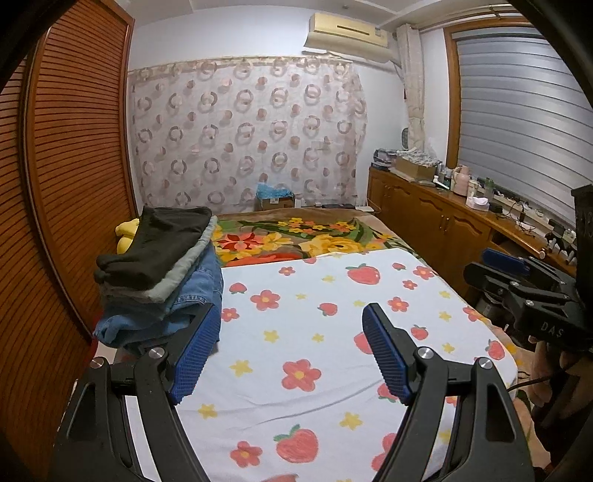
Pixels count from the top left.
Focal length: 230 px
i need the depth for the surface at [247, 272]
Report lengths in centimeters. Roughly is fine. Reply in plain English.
The distance between the lens and the surface at [247, 272] is 47 centimeters.
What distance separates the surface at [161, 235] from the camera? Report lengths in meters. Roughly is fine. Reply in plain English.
From where the picture was taken, the surface at [161, 235] is about 0.33 meters away.
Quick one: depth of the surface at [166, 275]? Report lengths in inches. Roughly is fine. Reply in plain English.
The estimated depth of the surface at [166, 275] from the camera is 10 inches.
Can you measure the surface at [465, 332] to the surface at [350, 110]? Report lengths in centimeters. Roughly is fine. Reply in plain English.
Straight-line distance, the surface at [465, 332] to the surface at [350, 110]: 215 centimeters.
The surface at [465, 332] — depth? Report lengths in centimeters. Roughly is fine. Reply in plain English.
Seen from the camera, the surface at [465, 332] lies at a depth of 31 centimeters.
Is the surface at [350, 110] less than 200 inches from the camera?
Yep.
